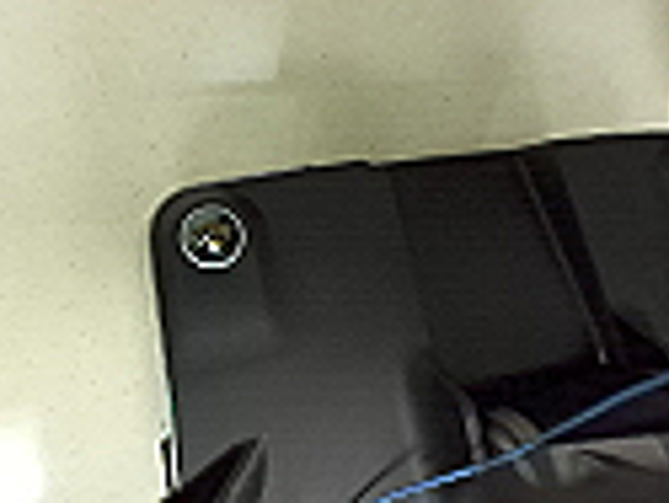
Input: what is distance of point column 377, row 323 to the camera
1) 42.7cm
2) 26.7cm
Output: 1
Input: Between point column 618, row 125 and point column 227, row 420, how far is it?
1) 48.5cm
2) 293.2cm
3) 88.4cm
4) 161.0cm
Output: 3
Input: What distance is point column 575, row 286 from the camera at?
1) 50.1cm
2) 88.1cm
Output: 1
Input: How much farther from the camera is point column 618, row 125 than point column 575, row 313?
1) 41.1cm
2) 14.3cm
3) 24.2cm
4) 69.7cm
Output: 1
